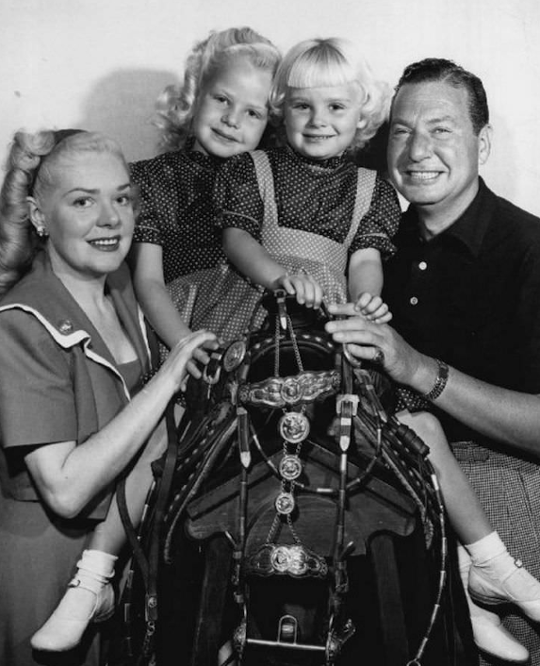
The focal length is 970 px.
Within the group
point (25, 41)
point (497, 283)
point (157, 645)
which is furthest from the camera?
point (25, 41)

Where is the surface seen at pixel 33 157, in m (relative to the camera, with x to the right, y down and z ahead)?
(-0.52, -0.39, 2.13)

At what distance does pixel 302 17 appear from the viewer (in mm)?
2778

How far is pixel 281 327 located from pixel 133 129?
1261mm

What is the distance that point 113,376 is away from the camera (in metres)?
2.08

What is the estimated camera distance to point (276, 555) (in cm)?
167

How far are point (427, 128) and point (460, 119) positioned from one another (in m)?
0.08

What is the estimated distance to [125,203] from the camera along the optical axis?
7.15ft

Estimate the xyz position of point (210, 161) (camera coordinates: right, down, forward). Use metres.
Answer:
(-0.15, -0.44, 2.48)

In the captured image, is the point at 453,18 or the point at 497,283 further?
the point at 453,18

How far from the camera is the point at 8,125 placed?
9.04 ft

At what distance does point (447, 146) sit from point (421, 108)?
11 cm

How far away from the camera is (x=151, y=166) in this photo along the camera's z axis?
8.02ft

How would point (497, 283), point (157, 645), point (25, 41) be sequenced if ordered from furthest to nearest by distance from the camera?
point (25, 41), point (497, 283), point (157, 645)

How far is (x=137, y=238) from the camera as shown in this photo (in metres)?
2.38

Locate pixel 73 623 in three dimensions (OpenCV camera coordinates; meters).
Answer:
(-0.39, 0.57, 1.89)

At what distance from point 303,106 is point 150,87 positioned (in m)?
0.64

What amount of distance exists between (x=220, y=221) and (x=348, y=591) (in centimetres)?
95

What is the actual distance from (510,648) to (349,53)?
1429mm

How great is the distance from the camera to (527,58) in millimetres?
2786

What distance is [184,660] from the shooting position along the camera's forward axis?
1760 mm

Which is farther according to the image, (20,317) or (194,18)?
(194,18)

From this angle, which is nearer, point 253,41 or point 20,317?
point 20,317
